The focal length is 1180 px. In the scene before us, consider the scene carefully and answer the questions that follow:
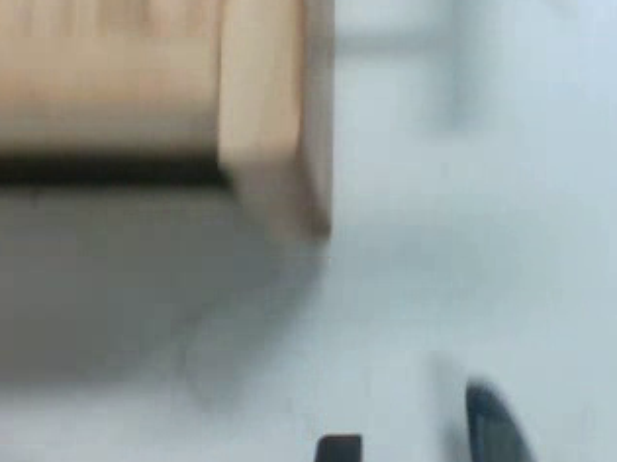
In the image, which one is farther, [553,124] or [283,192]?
[553,124]

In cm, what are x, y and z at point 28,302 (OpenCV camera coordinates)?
(-7.8, 2.0, 34.4)

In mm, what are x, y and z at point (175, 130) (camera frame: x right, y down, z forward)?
(-28, -21, 257)

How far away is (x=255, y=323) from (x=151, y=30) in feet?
0.366

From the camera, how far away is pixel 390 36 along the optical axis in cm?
35.3

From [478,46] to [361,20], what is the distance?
36 millimetres

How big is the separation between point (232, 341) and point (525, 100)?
0.363 ft

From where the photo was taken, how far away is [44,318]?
0.343 metres

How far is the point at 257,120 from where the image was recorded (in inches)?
9.64

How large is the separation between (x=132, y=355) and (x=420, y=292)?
8.3cm

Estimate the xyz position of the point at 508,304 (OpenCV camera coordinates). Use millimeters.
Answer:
(57, 21, 333)

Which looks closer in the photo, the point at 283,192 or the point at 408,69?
the point at 283,192

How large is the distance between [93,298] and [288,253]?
0.185ft

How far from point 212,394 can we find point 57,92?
116mm

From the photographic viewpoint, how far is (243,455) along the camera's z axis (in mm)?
330

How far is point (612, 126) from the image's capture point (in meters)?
0.341

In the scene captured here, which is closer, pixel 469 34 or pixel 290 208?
pixel 290 208

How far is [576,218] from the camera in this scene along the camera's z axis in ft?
1.104

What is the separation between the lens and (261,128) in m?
0.245

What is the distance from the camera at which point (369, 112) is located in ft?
1.143

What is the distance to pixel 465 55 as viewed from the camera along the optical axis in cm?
35.0
